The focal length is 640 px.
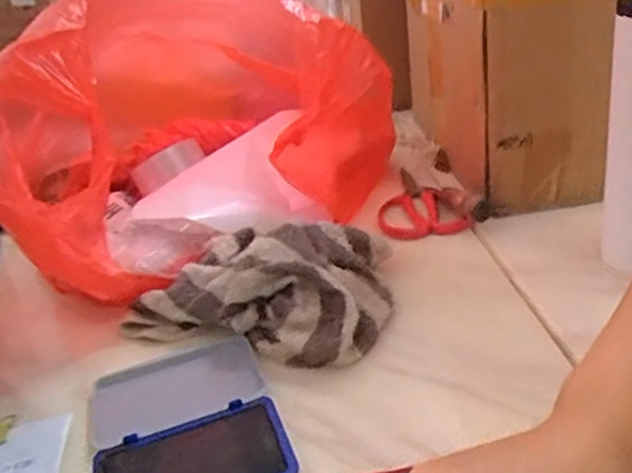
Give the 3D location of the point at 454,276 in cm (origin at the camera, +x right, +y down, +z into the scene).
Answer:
(12.5, 3.6, 57.5)

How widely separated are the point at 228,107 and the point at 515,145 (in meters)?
0.44

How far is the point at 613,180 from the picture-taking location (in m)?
0.51

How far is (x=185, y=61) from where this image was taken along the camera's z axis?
34.72 inches

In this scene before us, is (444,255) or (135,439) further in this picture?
(444,255)

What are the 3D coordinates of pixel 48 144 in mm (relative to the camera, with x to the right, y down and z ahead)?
(-318, -110, 777)

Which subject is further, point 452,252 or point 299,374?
point 452,252

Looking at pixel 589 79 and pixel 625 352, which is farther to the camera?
pixel 589 79

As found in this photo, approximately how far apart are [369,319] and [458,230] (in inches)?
7.43

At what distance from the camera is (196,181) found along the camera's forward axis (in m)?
0.68

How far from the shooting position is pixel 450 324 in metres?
0.51

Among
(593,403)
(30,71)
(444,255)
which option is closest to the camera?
(593,403)

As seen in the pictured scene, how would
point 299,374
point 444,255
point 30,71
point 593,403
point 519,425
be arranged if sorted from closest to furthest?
point 593,403 → point 519,425 → point 299,374 → point 30,71 → point 444,255

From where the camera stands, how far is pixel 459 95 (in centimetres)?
67.8

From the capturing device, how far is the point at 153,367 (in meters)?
0.51

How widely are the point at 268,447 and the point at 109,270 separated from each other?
0.758 feet

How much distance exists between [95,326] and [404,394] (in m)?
0.30

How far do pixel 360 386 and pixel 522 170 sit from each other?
291mm

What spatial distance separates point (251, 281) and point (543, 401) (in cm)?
22.8

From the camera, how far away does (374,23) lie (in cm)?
97.6

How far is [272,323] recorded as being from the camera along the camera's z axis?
51.3 cm

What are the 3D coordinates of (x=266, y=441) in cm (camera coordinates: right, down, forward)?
(-3.1, 13.0, 41.2)

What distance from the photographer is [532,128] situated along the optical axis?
60.0 cm
